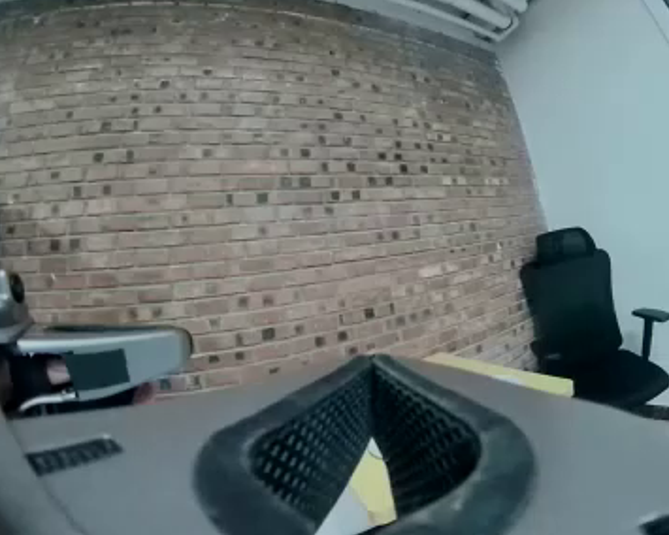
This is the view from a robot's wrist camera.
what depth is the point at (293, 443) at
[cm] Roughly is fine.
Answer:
7
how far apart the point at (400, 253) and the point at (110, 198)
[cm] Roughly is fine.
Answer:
111
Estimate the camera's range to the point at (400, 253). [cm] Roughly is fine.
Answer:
116
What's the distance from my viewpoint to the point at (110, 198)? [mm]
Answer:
836
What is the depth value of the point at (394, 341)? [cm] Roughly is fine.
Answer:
113
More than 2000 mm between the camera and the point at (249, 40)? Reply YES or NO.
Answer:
NO
